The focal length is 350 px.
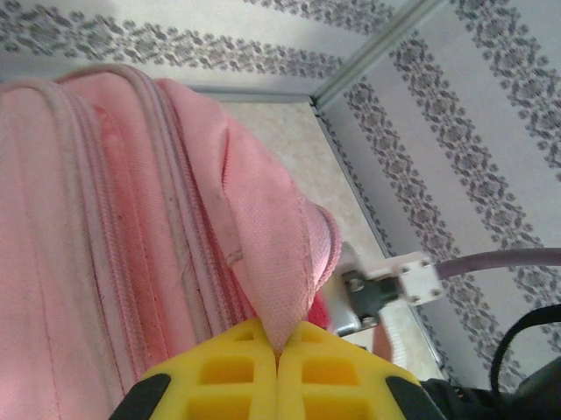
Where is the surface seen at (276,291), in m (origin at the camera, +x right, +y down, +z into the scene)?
(0.000, 0.018, 0.080)

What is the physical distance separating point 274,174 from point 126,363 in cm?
7.4

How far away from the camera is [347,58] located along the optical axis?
73.6 centimetres

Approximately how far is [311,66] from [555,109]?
1.401ft

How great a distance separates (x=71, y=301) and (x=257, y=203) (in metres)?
0.067

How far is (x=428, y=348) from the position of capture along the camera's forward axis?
2.228 ft

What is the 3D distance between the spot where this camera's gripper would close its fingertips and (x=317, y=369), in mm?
23

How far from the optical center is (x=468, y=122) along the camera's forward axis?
2.062 ft

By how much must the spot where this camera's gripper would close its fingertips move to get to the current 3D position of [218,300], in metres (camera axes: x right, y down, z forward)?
(-0.018, -0.008, 0.011)

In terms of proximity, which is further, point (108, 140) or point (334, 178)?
point (334, 178)

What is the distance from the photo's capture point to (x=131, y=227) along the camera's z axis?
0.384 ft

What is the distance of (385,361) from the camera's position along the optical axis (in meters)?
0.069

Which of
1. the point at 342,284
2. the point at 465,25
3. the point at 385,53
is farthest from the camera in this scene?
the point at 385,53

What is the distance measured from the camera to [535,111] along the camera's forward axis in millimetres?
555

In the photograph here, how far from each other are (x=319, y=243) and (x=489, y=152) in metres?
0.658

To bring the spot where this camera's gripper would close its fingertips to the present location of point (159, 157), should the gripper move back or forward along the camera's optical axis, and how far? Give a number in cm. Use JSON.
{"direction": "forward", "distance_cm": 2.0}

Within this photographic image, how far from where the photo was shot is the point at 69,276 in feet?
0.353

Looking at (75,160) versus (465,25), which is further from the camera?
(465,25)

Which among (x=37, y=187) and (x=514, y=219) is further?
(x=514, y=219)

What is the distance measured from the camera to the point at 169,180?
11.2 centimetres

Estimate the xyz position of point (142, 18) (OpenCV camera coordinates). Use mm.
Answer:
(-165, -243, 427)

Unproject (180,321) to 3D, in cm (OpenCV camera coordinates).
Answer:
(-2.9, 3.4, 10.6)

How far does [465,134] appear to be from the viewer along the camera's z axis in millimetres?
638

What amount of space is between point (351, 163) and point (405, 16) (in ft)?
1.041

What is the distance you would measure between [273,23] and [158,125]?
498 mm

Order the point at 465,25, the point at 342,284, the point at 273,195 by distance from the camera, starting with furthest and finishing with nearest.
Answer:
the point at 465,25
the point at 342,284
the point at 273,195

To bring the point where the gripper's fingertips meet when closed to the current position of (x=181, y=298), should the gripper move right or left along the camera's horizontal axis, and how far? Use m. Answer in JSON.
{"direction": "left", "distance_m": 0.030}
